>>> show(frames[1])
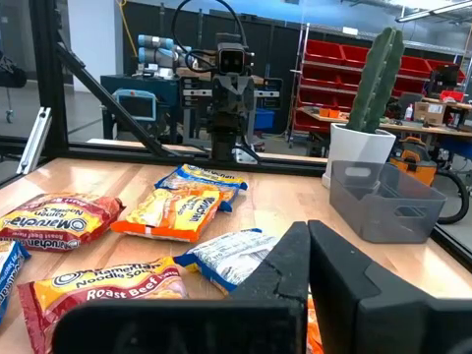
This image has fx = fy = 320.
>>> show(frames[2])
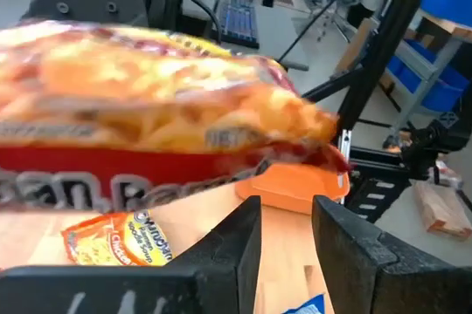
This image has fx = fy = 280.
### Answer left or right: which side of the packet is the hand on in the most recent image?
right

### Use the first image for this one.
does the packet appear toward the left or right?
left

